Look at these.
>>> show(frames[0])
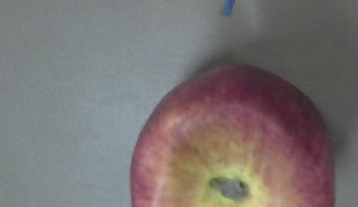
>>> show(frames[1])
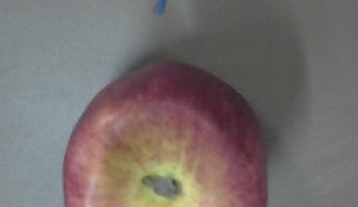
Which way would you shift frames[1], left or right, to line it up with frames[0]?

right

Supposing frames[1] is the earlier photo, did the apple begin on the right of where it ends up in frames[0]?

no

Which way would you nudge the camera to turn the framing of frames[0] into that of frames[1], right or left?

right

